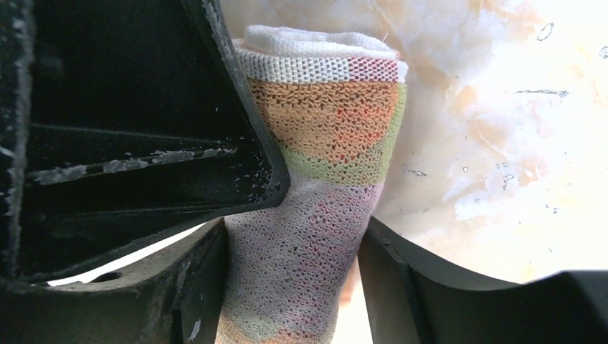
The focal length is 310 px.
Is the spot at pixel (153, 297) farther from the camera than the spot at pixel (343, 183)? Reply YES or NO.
NO
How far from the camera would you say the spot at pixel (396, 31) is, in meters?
0.111
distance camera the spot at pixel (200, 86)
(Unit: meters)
0.064
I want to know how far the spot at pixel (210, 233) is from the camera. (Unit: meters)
0.111
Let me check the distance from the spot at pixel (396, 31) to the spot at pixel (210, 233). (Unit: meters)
0.099
